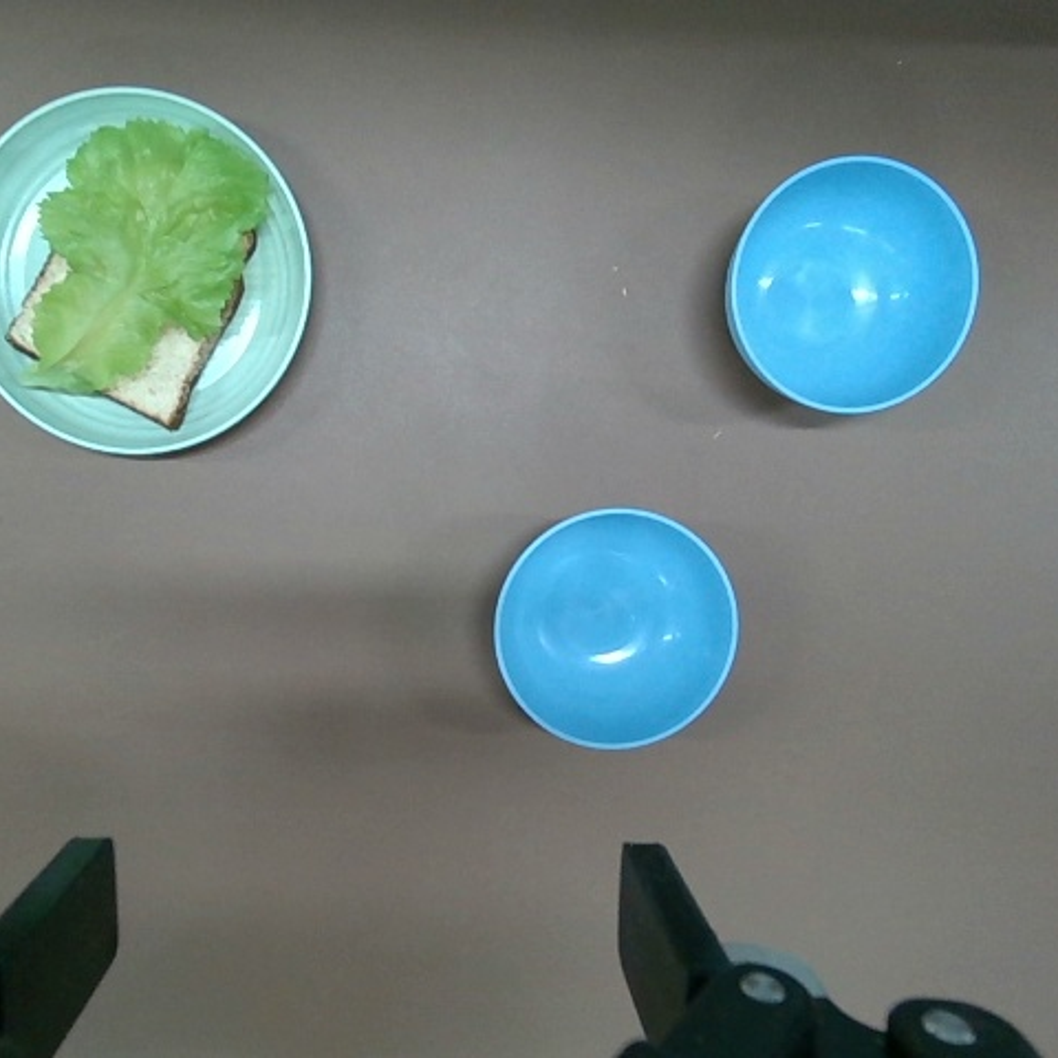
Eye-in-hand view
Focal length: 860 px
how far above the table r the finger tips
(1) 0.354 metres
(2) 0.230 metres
1
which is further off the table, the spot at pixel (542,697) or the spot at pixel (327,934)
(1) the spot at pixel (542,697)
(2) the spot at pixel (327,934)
1
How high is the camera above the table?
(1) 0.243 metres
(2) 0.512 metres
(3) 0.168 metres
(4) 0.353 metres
2
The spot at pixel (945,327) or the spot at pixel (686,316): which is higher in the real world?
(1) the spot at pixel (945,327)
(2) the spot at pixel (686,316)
1
